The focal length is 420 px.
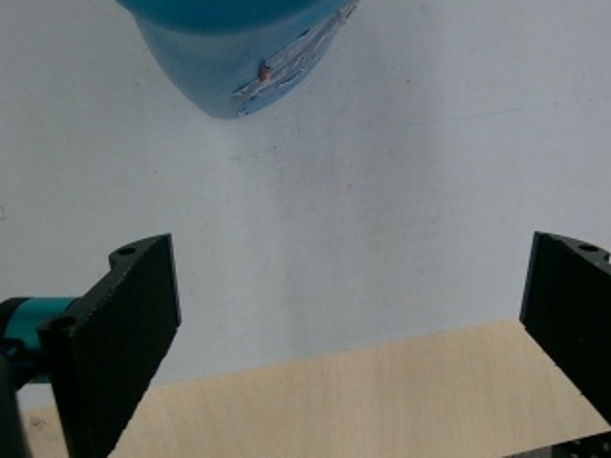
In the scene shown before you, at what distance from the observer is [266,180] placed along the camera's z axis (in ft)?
0.717

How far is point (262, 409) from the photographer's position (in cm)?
24.9

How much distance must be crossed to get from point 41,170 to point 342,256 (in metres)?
0.160

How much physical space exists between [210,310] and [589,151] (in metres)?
0.238

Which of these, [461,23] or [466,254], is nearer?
[461,23]

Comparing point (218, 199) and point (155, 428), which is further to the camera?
point (155, 428)

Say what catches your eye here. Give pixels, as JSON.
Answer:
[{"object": "bottle", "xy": [235, 48]}]

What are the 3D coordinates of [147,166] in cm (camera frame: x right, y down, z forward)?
(-7.9, -3.1, 20.8)

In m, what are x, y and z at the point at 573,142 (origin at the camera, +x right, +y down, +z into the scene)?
(0.157, -0.051, 0.242)

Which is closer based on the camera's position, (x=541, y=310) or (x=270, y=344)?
(x=541, y=310)

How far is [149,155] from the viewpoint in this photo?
20.7 centimetres

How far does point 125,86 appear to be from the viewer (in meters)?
0.200

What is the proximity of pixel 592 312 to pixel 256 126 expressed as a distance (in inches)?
6.69

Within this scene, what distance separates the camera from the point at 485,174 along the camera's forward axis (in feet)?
0.778

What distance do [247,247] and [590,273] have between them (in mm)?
167

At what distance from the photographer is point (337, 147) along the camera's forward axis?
22.1cm

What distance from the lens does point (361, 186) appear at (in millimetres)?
227

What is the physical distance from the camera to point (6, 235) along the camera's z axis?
8.02 inches
